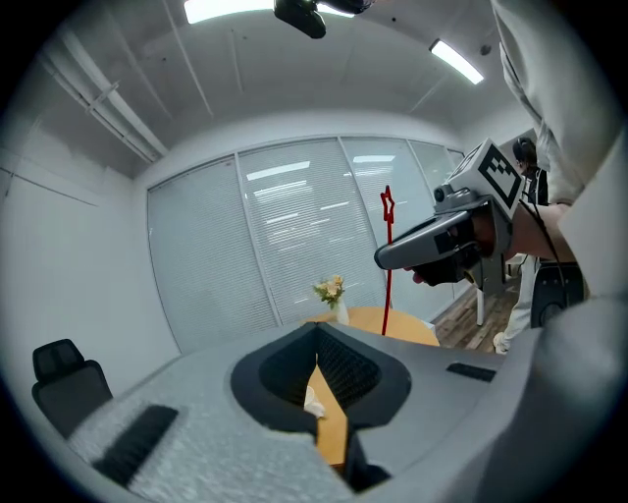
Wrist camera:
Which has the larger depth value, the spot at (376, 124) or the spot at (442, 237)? the spot at (376, 124)
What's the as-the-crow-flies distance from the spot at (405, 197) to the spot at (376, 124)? around 1.12 m
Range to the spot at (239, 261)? around 1.20 m
